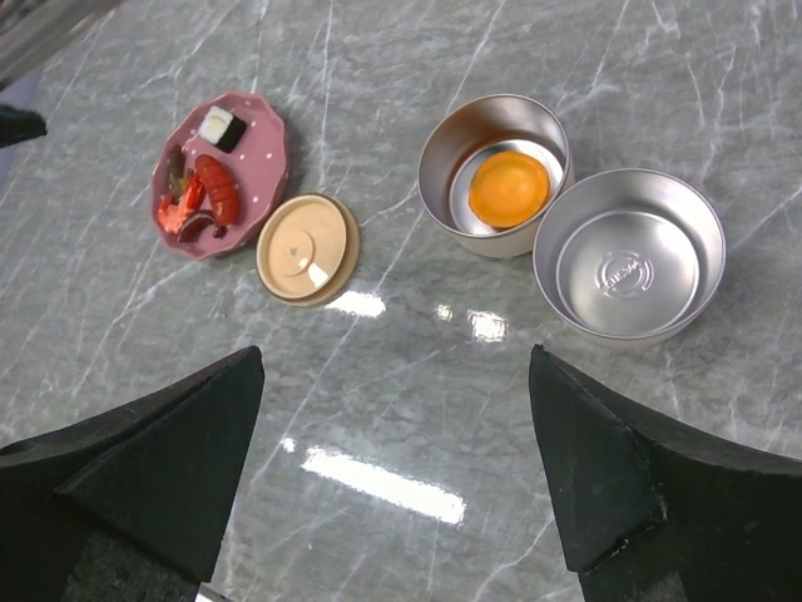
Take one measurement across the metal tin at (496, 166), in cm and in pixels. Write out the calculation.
Physical size ≈ 12.3 cm
Opposite edges: (453, 235), (537, 102)
Size in pixels = √((537 − 453)² + (235 − 102)²) = 157 px
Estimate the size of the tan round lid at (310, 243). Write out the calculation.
Physical size ≈ 10.9 cm
Opposite edges: (283, 300), (333, 199)
Size in pixels = √((333 − 283)² + (300 − 199)²) = 113 px
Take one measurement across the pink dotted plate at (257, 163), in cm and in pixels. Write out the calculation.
Physical size ≈ 19.1 cm
Opposite edges: (187, 255), (255, 95)
Size in pixels = √((255 − 187)² + (255 − 95)²) = 174 px
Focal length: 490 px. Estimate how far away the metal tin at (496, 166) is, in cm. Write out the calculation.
Depth = focal length × physical size ÷ size in pixels = 490 × 12.3 ÷ 157 = 38.4 cm
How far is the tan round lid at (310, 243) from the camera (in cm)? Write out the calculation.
Depth = focal length × physical size ÷ size in pixels = 490 × 10.9 ÷ 113 = 47.3 cm
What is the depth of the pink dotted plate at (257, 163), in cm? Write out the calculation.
Depth = focal length × physical size ÷ size in pixels = 490 × 19.1 ÷ 174 = 53.8 cm
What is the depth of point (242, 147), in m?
0.55
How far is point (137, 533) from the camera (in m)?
0.08
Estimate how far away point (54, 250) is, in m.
0.67
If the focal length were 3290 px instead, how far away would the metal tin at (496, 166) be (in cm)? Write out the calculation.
Depth = focal length × physical size ÷ size in pixels = 3290 × 12.3 ÷ 157 = 257.8 cm
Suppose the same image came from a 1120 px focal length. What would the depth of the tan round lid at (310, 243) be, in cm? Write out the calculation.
Depth = focal length × physical size ÷ size in pixels = 1120 × 10.9 ÷ 113 = 108.0 cm
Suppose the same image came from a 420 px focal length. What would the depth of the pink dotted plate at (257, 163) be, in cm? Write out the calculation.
Depth = focal length × physical size ÷ size in pixels = 420 × 19.1 ÷ 174 = 46.1 cm
